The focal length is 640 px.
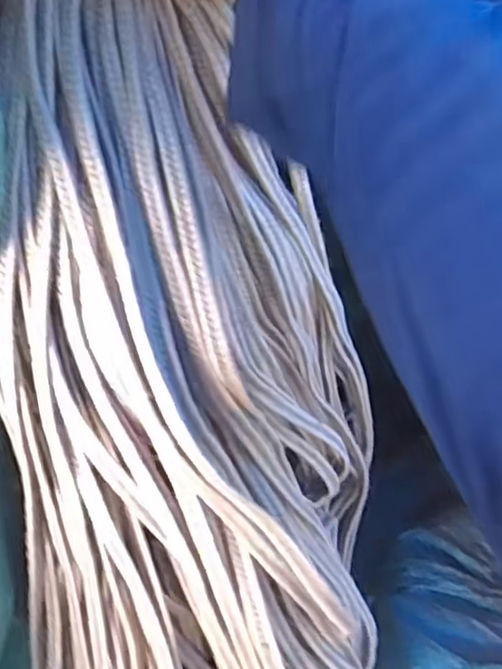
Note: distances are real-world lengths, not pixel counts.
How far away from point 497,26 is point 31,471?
1.19 metres

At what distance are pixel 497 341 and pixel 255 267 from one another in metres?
0.21

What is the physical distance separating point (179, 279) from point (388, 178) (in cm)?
14.3

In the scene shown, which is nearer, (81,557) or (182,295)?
(182,295)

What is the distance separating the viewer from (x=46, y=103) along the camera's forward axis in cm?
30.4

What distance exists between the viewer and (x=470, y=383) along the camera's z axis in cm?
22.7

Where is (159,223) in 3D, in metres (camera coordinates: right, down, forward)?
(-0.049, -0.060, 0.333)

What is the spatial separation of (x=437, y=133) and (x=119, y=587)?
305mm

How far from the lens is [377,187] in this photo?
0.768 ft

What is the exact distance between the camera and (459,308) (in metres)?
0.22

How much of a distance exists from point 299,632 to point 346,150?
31.2 cm

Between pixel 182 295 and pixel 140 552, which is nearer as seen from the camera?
pixel 182 295

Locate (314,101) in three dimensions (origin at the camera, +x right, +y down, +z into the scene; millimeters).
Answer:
(24, -92, 248)

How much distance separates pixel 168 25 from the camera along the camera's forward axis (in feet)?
1.06

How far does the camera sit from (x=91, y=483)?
35.9 centimetres

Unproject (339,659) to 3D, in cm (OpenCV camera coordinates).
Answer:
(5.7, 21.2, 45.7)

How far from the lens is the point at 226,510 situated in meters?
0.37

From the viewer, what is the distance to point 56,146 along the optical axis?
30.6 cm

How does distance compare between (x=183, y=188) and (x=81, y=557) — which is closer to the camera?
(x=183, y=188)

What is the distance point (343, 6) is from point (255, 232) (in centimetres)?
16.9

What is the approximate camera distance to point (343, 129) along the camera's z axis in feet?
0.78
